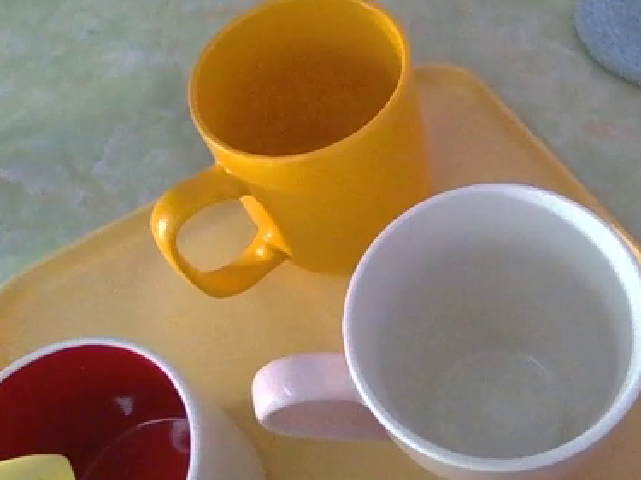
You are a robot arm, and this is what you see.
### Toward which side of the frame must the white cup at pixel (x=499, y=328) be moved to get to the yellow cup at pixel (x=306, y=115)? Say left or right.
Left

### Does the white cup at pixel (x=499, y=328) measure less than 10 cm in width?
Yes

### If you start at the white cup at pixel (x=499, y=328) and move toward the yellow cup at pixel (x=306, y=115) in the picture, do you go down or up?
Up

